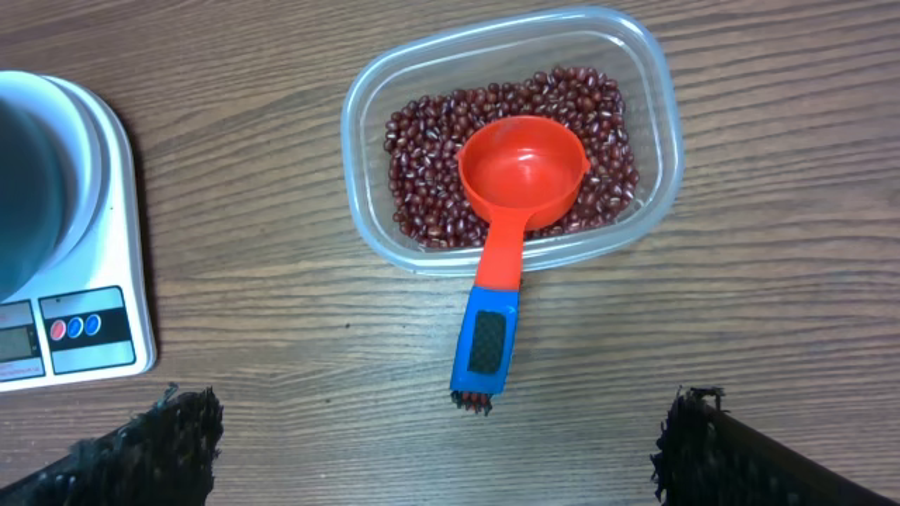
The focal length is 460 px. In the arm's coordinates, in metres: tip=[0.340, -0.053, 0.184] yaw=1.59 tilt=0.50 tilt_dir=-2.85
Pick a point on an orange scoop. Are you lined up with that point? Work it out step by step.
Orange scoop: at (523, 160)
Where the gripper would land: (481, 347)
Offset right in the picture ≈ 0.018 m
Offset up in the picture ≈ 0.094 m
Picture right, in the arm's axes = (cos(yaw), sin(yaw)) = (cos(1.59), sin(1.59)) = (-0.019, 1.000)
Picture up, in the arm's axes = (-sin(yaw), cos(yaw)) = (-1.000, -0.019)
Move = offset right * picture right + offset up * picture up = 0.018 * (-0.019, 1.000) + 0.094 * (-1.000, -0.019) = (-0.094, 0.016) m
Target = tip + move = (0.340, -0.053) + (-0.094, 0.016) = (0.246, -0.037) m
Distance to move = sqrt((-0.094)^2 + 0.016^2) = 0.095 m
Lined up (within 0.02 m)? 0.095 >= 0.02, so no
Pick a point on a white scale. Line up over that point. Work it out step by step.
White scale: at (76, 332)
Where the gripper would land: (481, 347)
Offset right in the picture ≈ -0.287 m
Offset up in the picture ≈ -0.012 m (as if seen from straight overhead; perspective puts the point's pixel above the landing spot)
Picture right, in the arm's axes = (cos(yaw), sin(yaw)) = (cos(1.59), sin(1.59)) = (-0.019, 1.000)
Picture up, in the arm's axes = (-sin(yaw), cos(yaw)) = (-1.000, -0.019)
Move = offset right * picture right + offset up * picture up = -0.287 * (-0.019, 1.000) + (-0.012) * (-1.000, -0.019) = (0.017, -0.287) m
Target = tip + move = (0.340, -0.053) + (0.017, -0.287) = (0.357, -0.340) m
Distance to move = sqrt(0.017^2 + (-0.287)^2) = 0.288 m
Lined up to begin with (within 0.02 m)? 0.288 >= 0.02, so no
